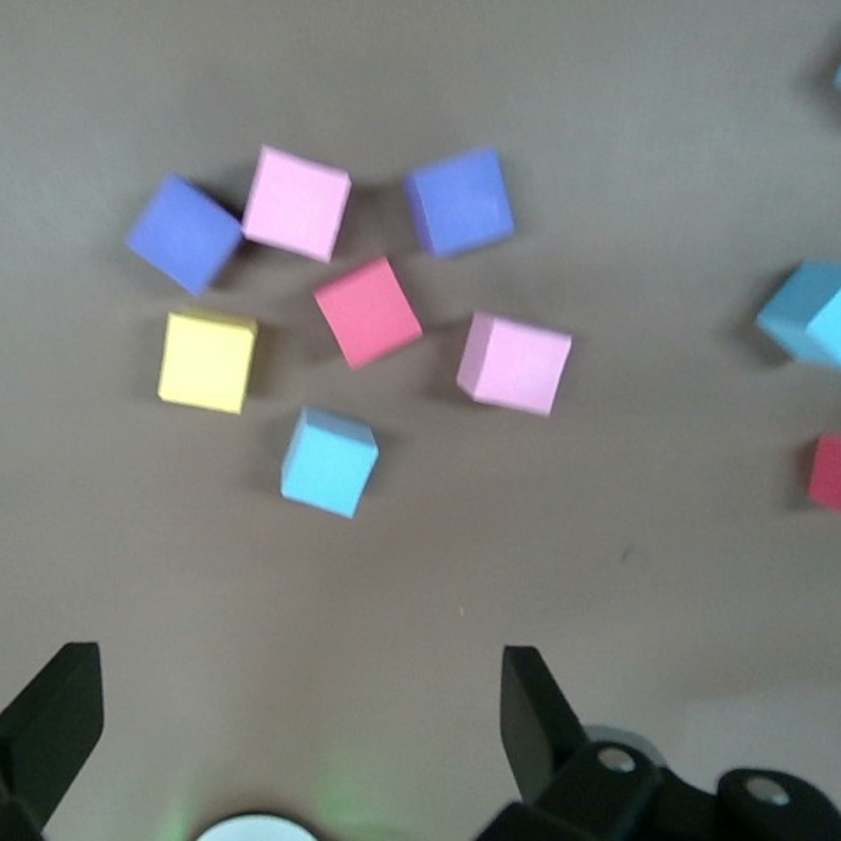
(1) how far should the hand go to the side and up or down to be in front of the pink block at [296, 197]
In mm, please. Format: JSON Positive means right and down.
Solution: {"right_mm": -23, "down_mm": -195}
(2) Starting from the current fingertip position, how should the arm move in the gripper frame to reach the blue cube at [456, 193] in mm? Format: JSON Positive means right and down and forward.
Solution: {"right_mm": 89, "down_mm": -200, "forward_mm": 334}
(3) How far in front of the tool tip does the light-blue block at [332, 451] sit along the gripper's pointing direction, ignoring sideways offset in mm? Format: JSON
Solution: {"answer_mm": 358}
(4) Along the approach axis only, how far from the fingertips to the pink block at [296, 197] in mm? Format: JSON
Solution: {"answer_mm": 325}
